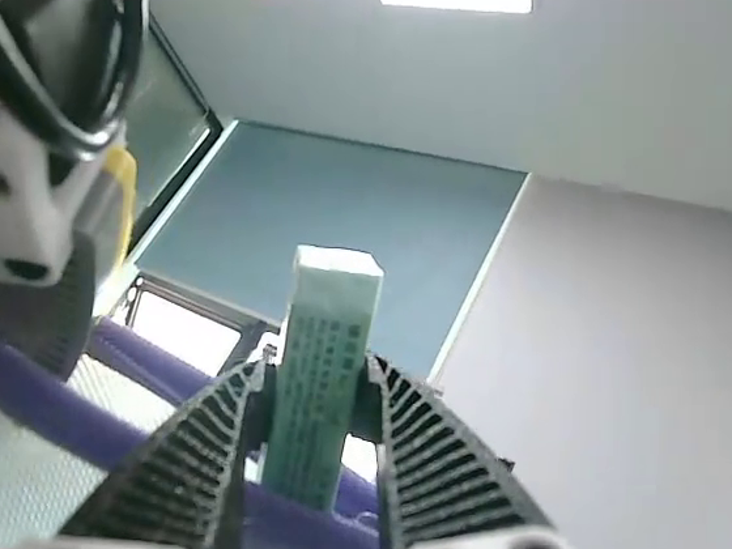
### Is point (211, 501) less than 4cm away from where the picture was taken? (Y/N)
N

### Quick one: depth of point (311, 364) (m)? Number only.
0.120

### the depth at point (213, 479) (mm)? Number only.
90

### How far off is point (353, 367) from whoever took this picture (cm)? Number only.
12.0

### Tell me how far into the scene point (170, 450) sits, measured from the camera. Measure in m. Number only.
0.092

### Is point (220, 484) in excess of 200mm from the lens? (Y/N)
N

